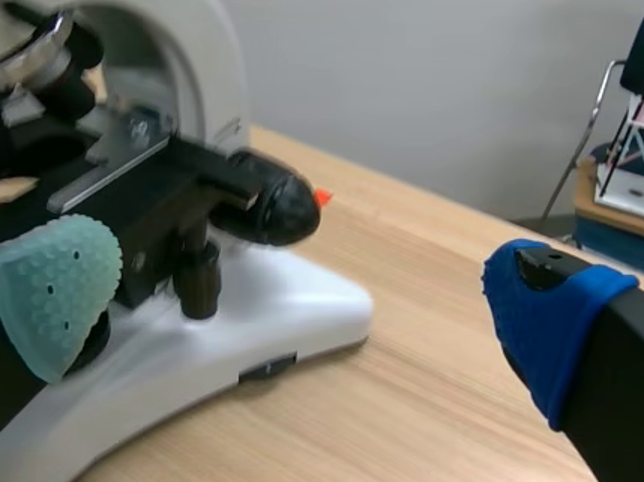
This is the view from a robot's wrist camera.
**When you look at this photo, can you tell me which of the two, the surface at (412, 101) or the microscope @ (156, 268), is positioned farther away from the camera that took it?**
the surface at (412, 101)

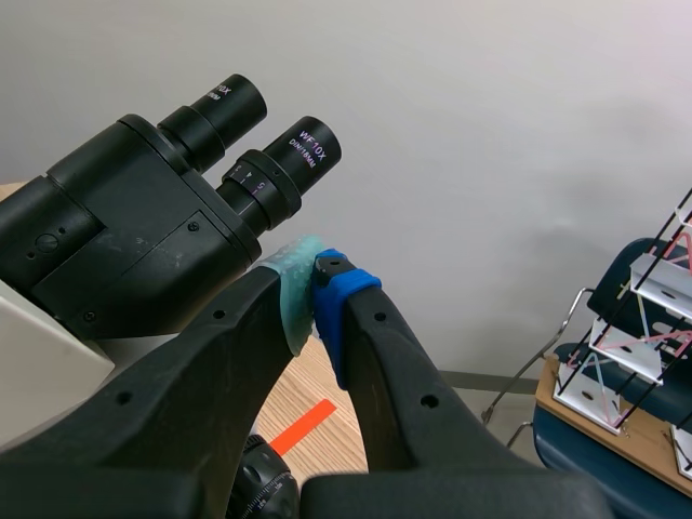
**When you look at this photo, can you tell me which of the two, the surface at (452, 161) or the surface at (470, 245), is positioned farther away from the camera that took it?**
the surface at (470, 245)

